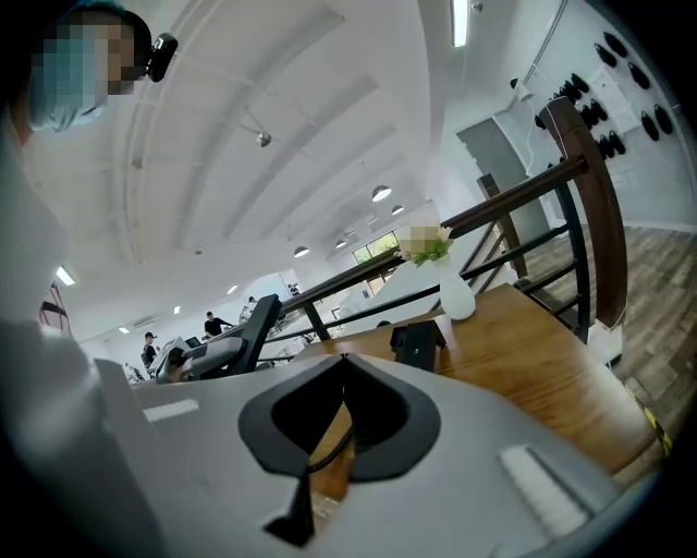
The distance between the camera and the spot at column 269, row 322 comes out to 0.20 metres.
The distance from the camera to the spot at column 314, row 136 is 2.79 metres.
The spot at column 469, row 249 lies at roughly 1.74 metres from the camera.
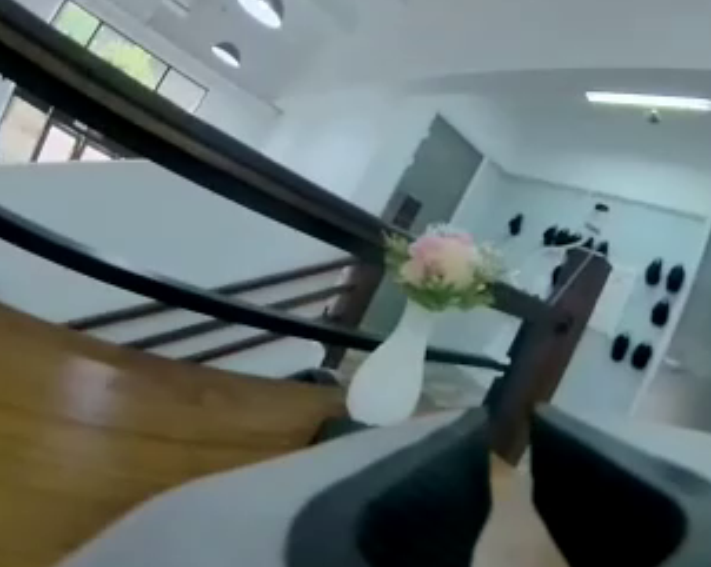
The distance between the camera and the spot at column 641, row 41 comes out to 1.07 metres.
The distance from the camera to the spot at column 180, row 292 is 0.57 metres.
The spot at column 533, row 158 lies at roughly 3.58 metres from the camera.
